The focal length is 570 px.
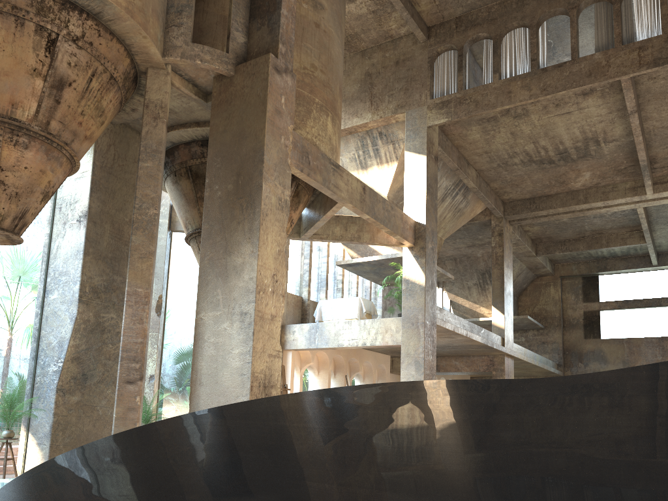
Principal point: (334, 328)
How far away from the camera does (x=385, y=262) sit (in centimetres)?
1733

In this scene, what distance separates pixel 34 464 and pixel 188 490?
9857 millimetres

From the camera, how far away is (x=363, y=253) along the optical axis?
17.8 m

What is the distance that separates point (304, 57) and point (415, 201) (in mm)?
4824

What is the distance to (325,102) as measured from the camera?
11.0 m

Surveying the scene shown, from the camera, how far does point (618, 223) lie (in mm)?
22332

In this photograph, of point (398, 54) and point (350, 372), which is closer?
point (398, 54)

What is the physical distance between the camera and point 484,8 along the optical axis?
554 inches

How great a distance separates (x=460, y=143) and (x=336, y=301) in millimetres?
5750

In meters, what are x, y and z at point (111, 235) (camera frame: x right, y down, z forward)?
(-3.80, -1.59, 9.81)

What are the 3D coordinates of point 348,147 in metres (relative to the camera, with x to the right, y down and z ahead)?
(0.40, -5.17, 16.37)

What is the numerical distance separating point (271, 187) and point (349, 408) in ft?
23.6

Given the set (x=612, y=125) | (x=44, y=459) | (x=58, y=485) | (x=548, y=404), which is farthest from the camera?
(x=612, y=125)

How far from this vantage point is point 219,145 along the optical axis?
27.3ft

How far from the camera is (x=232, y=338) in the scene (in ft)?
24.9

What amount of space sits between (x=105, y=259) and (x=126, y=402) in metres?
3.22

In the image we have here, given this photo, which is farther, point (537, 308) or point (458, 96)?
point (537, 308)

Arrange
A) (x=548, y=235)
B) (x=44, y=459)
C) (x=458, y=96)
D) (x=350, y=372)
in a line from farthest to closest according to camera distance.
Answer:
(x=548, y=235) → (x=350, y=372) → (x=458, y=96) → (x=44, y=459)

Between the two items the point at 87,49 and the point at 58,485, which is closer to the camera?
the point at 58,485

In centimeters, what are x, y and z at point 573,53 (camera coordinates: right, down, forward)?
(531, -609, 1271)

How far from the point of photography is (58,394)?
30.1ft

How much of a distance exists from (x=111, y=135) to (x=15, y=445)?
32812mm

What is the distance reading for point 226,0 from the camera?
1029 cm
